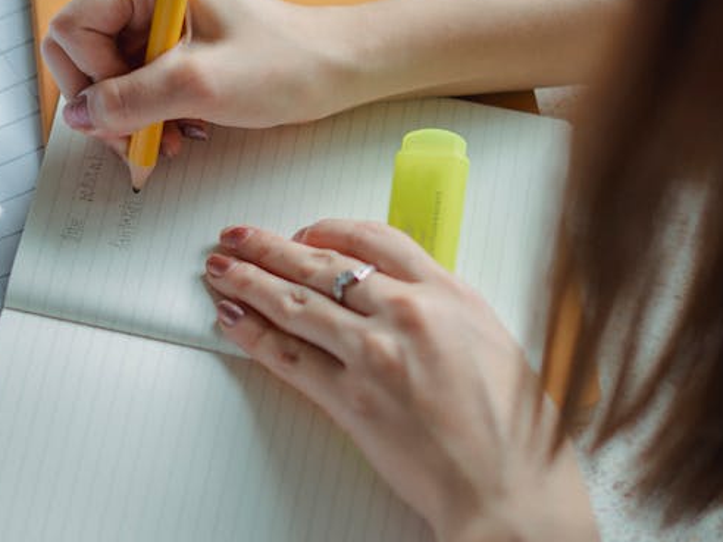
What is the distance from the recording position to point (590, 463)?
0.71m

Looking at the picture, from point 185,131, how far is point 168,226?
0.06 meters

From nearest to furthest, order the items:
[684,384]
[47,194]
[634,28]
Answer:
1. [634,28]
2. [684,384]
3. [47,194]

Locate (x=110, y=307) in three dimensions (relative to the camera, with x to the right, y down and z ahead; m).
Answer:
(-0.11, 0.02, 0.69)

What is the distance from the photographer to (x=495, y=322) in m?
0.71

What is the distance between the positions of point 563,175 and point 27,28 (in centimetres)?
32

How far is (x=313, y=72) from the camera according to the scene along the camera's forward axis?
74 centimetres

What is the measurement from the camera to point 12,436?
655 millimetres

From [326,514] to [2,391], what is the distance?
0.50 ft

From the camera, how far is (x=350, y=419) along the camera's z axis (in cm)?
68

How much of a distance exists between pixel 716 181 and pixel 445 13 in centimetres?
26

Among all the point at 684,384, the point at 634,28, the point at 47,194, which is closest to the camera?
the point at 634,28

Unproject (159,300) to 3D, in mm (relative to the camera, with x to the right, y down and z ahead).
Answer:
(-92, 13, 699)

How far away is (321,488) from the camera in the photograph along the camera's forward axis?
26.2 inches

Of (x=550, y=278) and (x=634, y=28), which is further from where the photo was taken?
(x=550, y=278)

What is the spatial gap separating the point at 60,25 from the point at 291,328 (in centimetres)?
19

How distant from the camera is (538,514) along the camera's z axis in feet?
2.15

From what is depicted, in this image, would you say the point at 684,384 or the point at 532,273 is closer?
the point at 684,384

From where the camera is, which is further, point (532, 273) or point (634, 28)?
point (532, 273)

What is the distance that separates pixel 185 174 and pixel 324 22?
100 mm

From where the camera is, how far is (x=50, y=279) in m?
0.70

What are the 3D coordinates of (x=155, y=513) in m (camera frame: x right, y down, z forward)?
(-0.09, 0.10, 0.65)

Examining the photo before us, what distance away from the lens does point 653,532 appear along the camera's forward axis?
0.70 metres
